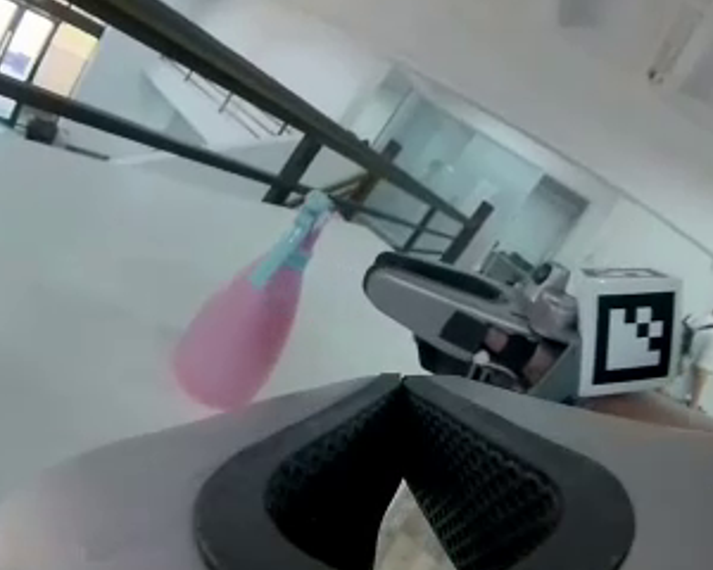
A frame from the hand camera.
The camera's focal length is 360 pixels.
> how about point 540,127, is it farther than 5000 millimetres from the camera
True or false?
False.
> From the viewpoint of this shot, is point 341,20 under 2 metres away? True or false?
False.
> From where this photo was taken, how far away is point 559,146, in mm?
~3333 millimetres.
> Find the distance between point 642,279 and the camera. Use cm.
~17.0 centimetres.
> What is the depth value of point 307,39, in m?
~4.708 metres.
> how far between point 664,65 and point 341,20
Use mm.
~4399 millimetres.
